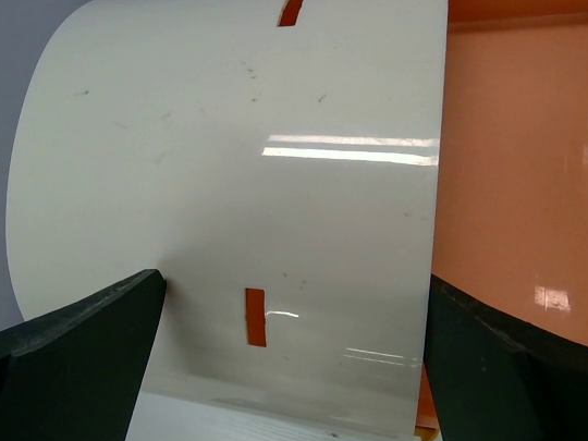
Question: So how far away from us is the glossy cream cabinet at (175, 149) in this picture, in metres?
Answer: about 0.144 metres

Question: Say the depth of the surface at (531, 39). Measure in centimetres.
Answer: about 19.4 centimetres

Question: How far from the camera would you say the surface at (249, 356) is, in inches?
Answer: about 5.7 inches

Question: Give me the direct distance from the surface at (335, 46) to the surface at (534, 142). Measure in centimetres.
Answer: about 10.6 centimetres

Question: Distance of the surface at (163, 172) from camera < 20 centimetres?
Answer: yes

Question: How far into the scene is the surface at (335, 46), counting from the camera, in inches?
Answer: about 5.6 inches

